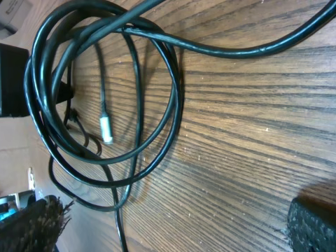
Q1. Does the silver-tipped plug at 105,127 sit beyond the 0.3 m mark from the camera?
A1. No

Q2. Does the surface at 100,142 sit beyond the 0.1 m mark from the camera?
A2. Yes

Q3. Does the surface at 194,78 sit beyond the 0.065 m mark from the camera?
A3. Yes

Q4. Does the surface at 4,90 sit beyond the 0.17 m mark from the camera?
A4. Yes

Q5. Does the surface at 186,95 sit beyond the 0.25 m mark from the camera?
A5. No

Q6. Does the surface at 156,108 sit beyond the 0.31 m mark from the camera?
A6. No

